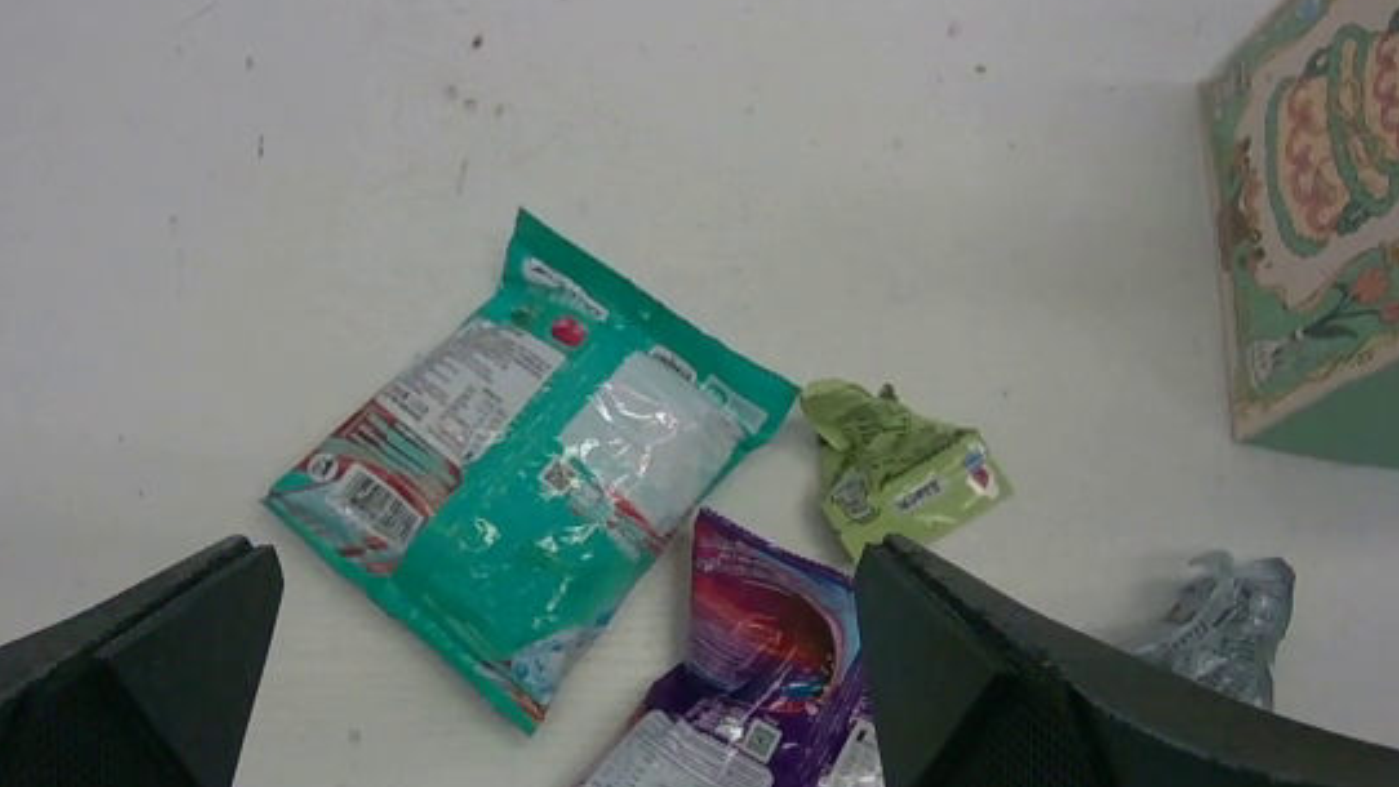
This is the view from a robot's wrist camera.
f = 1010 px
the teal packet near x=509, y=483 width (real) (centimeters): 15.5
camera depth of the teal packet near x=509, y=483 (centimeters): 37.5
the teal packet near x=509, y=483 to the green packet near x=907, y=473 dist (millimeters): 170
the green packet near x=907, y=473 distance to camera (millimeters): 424
